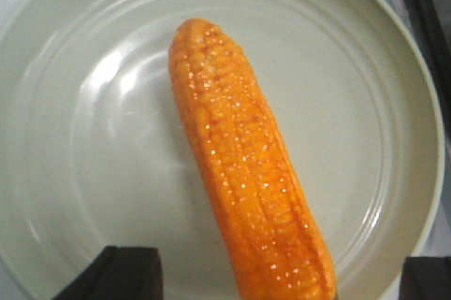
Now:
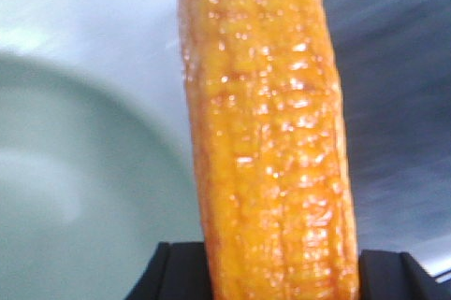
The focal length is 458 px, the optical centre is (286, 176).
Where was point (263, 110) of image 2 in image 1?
moved
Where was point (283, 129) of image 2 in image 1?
moved
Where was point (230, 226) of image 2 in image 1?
moved
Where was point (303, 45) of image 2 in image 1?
moved
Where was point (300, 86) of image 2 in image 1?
moved
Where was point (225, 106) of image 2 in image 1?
moved
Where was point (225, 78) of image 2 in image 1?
moved
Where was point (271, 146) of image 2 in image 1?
moved
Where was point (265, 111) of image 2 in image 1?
moved
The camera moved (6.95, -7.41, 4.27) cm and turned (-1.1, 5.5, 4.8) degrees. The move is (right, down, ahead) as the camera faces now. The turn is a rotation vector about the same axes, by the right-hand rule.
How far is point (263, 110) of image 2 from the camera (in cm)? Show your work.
Match in image 1: it moved, so can't triangulate
Depth ≈ 9.1 cm
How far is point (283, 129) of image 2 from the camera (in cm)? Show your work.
Match in image 1: it moved, so can't triangulate
Depth ≈ 9.2 cm
